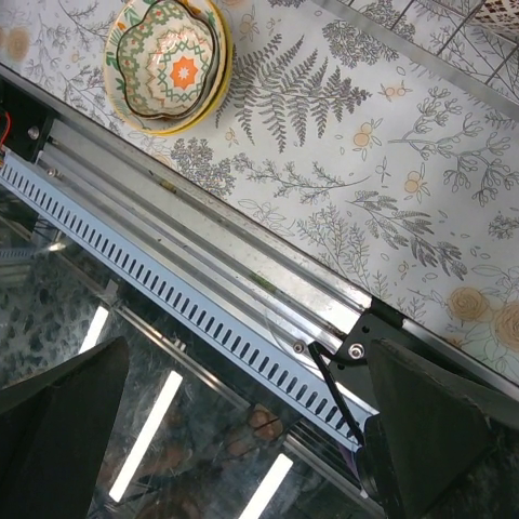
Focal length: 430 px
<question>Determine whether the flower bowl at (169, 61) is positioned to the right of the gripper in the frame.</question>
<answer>No</answer>
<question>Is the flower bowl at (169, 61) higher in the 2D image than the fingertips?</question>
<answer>Yes</answer>
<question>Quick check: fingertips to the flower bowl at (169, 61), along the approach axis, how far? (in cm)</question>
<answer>31.4 cm</answer>
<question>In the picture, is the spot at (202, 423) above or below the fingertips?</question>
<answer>Below</answer>
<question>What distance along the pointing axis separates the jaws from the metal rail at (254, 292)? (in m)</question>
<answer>0.161 m</answer>
